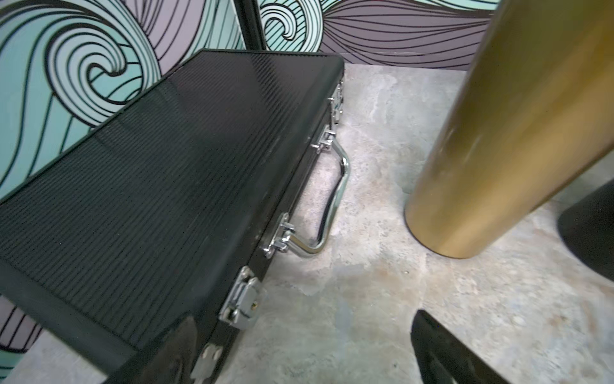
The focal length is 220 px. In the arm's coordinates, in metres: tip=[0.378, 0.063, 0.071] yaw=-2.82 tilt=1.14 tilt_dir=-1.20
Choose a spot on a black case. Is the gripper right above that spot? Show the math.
Black case: pixel (133, 229)
Spot straight below the gripper: (313, 339)
Gap right in the picture ≈ -0.108 m
Gap up in the picture ≈ 0.050 m
Picture right, in the arm's axes = (cos(yaw), sin(yaw)) = (cos(-2.82), sin(-2.82)) = (-0.949, -0.316)
Picture up, in the arm's axes = (-sin(yaw), cos(yaw)) = (0.316, -0.949)
Move = gap right × picture right + gap up × picture up = -0.108 × (-0.949, -0.316) + 0.050 × (0.316, -0.949) = (0.118, -0.013) m
Target = tip + move = (0.378, 0.063) + (0.118, -0.013) = (0.496, 0.050) m
Distance to move = √(0.118² + (-0.013)²) = 0.119 m
Lined up (within 0.02 m)? 0.119 ≥ 0.02, so no
